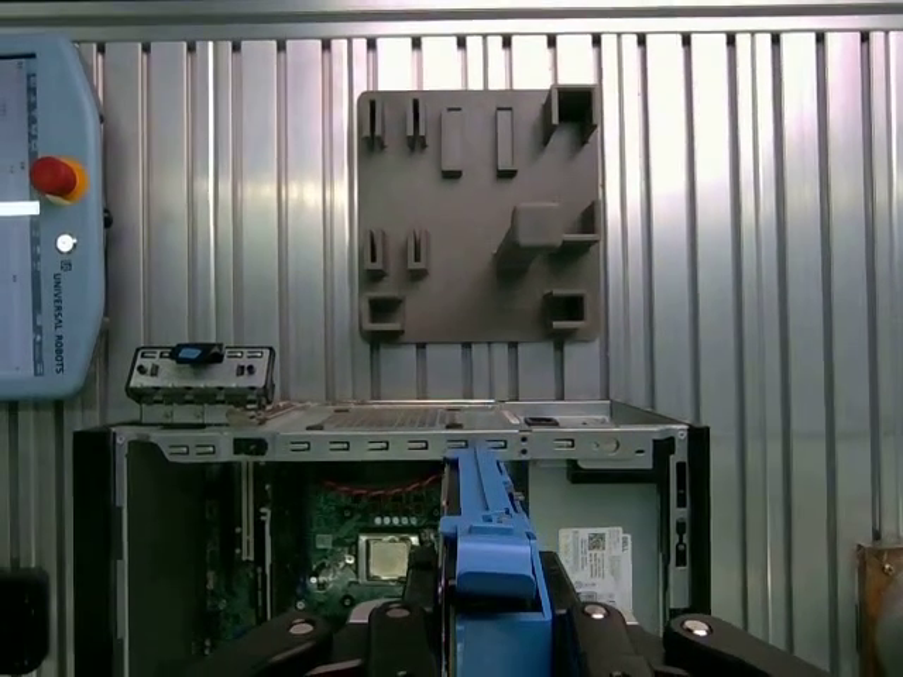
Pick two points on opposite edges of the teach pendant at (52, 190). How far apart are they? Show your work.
Real size ≈ 29.3 cm
Edge pixels: (52, 34), (52, 398)
Size in pixels = 398 − 34 = 364 px
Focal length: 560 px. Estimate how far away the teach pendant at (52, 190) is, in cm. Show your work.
Distance from the camera = focal length × real size ÷ size in pixels = 560 × 29.3 ÷ 364 = 45.1 cm
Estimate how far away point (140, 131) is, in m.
0.485
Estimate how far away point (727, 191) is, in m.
0.491
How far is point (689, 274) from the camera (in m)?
0.489
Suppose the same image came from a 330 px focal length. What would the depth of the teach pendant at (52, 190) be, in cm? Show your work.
Distance from the camera = focal length × real size ÷ size in pixels = 330 × 29.3 ÷ 364 = 26.6 cm
